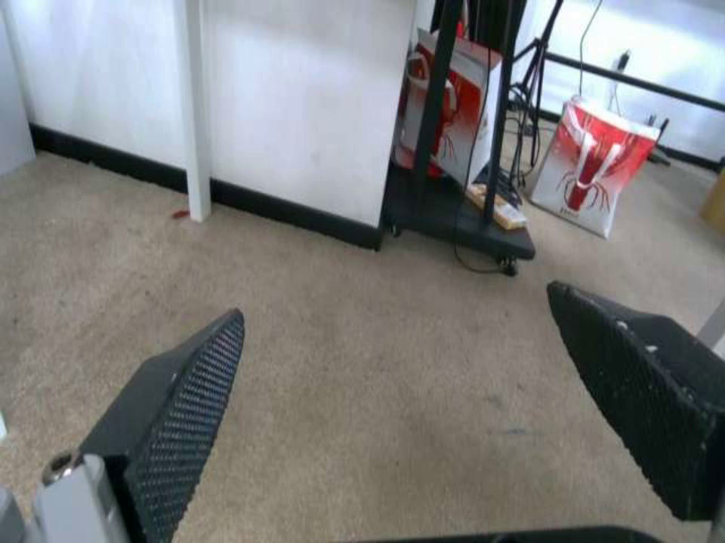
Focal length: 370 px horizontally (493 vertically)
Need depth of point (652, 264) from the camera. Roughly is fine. 1.26 m.
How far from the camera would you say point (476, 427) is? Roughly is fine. 0.62 m.
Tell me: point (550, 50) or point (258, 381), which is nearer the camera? Point (258, 381).
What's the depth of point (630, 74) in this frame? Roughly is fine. 2.49 m.
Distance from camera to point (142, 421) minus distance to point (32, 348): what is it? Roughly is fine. -0.47 m.
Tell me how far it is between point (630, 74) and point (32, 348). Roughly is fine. 3.24 m.
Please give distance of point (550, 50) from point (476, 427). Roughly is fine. 2.55 m.
